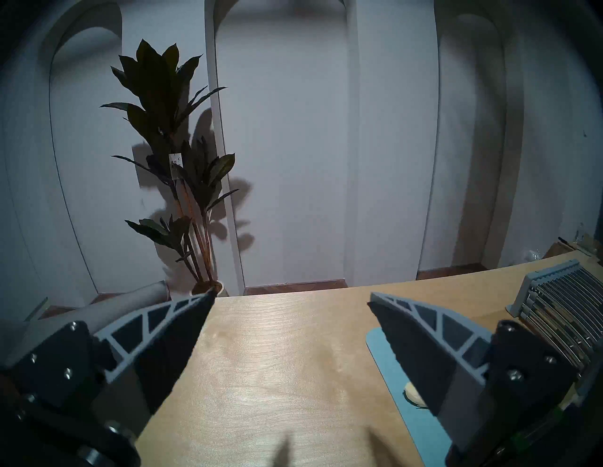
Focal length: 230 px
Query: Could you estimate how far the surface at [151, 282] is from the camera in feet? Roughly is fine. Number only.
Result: 6
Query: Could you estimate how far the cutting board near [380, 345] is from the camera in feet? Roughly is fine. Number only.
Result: 1
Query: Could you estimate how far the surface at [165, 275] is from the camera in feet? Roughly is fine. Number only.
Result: 5
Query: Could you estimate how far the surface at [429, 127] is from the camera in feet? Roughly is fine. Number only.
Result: 4
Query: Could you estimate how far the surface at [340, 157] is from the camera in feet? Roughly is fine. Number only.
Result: 5
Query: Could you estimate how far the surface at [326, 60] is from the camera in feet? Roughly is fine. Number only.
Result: 4
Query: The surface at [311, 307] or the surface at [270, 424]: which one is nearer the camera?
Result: surface at [270, 424]
